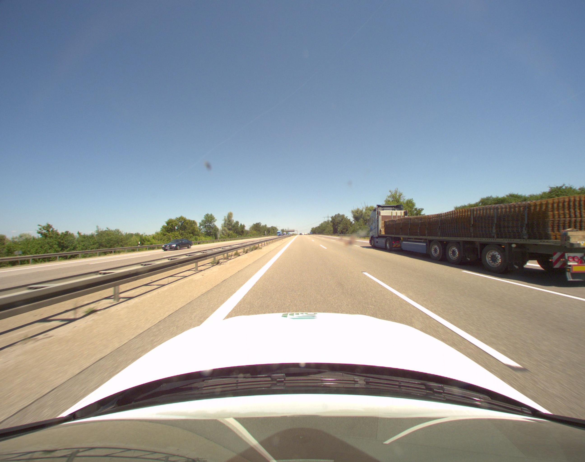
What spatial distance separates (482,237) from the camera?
829 centimetres

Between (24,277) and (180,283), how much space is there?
9522 millimetres

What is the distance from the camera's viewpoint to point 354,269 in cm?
867

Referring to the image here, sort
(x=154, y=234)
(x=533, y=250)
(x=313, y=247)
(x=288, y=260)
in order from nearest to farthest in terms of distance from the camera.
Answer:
(x=533, y=250), (x=288, y=260), (x=313, y=247), (x=154, y=234)

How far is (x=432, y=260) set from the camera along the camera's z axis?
36.4 feet

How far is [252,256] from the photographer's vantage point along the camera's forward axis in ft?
47.0

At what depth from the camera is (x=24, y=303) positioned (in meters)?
3.22

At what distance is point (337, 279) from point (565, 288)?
575 cm

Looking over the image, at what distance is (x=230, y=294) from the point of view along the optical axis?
5.33 metres

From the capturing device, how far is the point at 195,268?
923cm

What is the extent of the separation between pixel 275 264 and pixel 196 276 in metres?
3.61

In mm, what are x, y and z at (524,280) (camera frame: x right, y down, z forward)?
(6827, 1494, 6551)

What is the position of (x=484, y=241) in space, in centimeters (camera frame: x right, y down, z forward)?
(717, 46, 836)

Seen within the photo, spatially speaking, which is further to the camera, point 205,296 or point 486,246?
point 486,246

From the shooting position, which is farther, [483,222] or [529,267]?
[483,222]

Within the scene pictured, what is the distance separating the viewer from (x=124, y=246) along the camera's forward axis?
30840 millimetres

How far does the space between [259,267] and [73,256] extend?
26.0m

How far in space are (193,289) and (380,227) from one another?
16363 mm

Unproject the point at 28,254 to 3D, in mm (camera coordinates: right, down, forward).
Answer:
(-23947, 2182, 19519)

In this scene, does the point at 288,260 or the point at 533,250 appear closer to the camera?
the point at 533,250

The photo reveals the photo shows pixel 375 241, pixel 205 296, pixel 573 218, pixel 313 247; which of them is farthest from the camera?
pixel 313 247

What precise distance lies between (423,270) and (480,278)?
173 centimetres

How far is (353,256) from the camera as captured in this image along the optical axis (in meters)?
13.1
